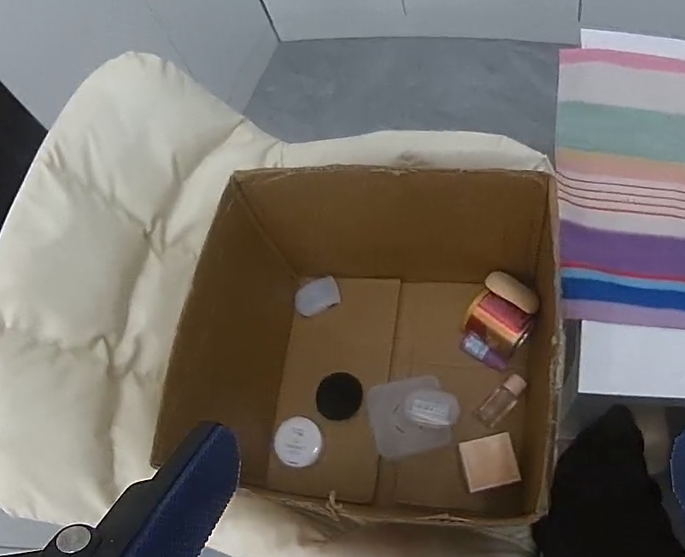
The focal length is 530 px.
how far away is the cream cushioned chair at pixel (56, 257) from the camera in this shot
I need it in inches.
19.1
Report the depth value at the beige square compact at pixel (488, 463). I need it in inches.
18.5
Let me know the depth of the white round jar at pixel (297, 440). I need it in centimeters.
55.7
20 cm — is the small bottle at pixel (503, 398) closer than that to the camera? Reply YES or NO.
NO
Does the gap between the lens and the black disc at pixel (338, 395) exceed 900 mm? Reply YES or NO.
NO
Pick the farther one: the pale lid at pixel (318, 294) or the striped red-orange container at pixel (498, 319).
pale lid
